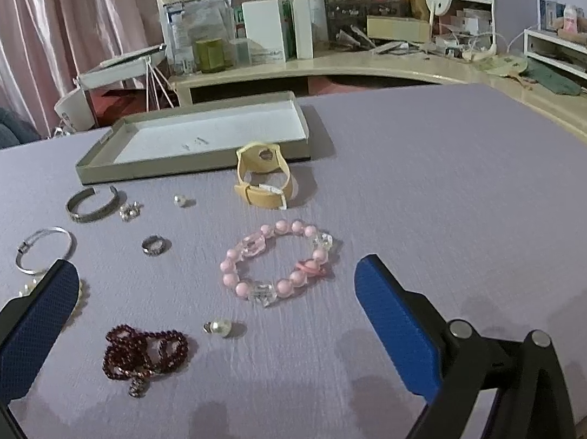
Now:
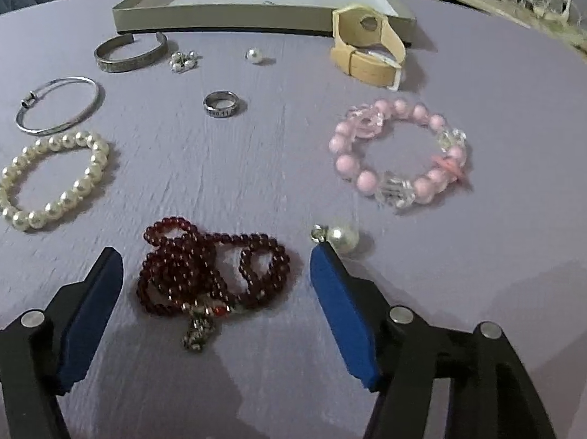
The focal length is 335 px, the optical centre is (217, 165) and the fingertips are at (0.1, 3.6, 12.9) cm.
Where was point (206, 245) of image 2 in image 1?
[140, 339]
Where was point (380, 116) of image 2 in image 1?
[262, 238]
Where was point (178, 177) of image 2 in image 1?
[127, 301]
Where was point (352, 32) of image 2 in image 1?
[255, 164]
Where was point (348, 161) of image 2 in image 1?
[230, 277]
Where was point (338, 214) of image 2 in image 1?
[224, 313]
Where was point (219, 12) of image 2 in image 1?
[154, 165]
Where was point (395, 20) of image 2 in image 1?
[290, 144]
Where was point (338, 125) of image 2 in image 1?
[228, 251]
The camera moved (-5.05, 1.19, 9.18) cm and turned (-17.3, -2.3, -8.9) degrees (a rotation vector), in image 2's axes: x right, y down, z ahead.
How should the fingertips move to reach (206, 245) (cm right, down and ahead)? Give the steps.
In image 1: (140, 339)
Lens distortion: too large to triangulate
Depth ≈ 13.0 cm
Right of the camera = (x − centre x) × depth / focal length = (206 − 217) × 13.0 / 335 = -0.4 cm
Down from the camera = (y − centre y) × depth / focal length = (245 − 165) × 13.0 / 335 = 3.1 cm
From the fingertips = (right, down, depth) − fingertips = (-0.4, 3.1, 13.0) − (0.1, 3.6, 12.9) = (-0.5, -0.5, 0.1) cm
Between the fingers? yes
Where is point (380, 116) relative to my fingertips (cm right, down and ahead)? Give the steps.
In image 1: (262, 238)
Lens distortion: too large to triangulate
Depth ≈ 17.6 cm
Right of the camera ≈ 9.4 cm
Down from the camera ≈ -2.8 cm
From the fingertips = (right, down, depth) − fingertips = (9.4, -2.8, 17.6) − (0.1, 3.6, 12.9) = (9.3, -6.4, 4.7) cm
Between the fingers? no
